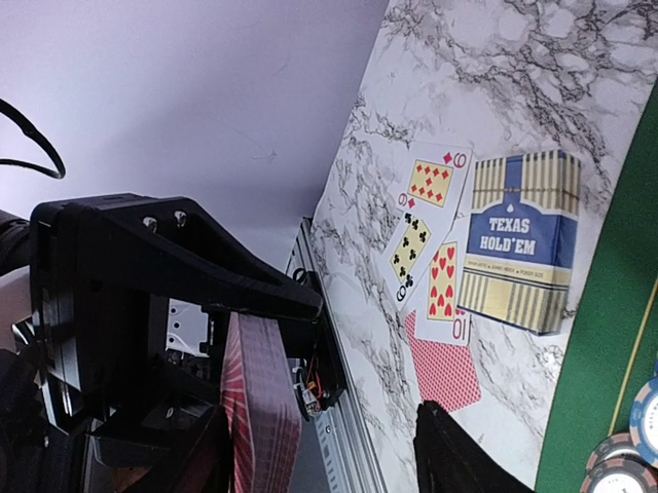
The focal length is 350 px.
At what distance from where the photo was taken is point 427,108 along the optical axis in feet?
0.944

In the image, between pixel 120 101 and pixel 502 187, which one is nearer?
pixel 502 187

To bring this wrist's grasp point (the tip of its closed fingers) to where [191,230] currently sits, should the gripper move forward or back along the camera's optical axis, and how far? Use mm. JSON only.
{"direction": "forward", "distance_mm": 42}

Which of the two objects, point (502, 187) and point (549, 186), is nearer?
point (549, 186)

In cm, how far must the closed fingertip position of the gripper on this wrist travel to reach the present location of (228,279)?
5.1

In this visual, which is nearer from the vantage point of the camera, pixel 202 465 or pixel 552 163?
pixel 202 465

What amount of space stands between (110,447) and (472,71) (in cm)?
31.5

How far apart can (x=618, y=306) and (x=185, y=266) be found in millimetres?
174

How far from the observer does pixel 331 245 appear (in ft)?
1.526

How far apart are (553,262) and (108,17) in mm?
539

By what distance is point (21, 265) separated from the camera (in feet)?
0.364

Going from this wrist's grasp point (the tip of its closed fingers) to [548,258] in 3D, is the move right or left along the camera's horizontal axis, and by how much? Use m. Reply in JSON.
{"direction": "right", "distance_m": 0.106}

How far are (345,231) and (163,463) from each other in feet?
1.242

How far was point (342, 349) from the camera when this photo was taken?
0.391 metres

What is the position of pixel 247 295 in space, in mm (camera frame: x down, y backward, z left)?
(15, -105, 22)

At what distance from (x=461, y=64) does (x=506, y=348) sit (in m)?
0.214

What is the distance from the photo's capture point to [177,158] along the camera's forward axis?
0.503 m

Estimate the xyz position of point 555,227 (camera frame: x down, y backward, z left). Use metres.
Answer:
(-0.008, -0.141, -0.110)

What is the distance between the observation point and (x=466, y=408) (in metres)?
0.200

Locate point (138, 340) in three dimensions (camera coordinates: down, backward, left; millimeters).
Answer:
(44, -145, 84)

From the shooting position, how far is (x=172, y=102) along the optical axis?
446 millimetres

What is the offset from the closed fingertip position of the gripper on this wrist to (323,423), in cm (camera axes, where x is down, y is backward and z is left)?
(17.7, -32.0, -0.2)

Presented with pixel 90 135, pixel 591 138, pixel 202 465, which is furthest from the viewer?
pixel 90 135

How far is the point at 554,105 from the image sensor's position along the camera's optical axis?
0.527 feet

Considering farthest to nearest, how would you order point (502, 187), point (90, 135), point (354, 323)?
1. point (90, 135)
2. point (354, 323)
3. point (502, 187)

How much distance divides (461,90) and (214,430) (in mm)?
270

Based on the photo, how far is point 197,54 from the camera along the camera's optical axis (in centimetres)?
41.1
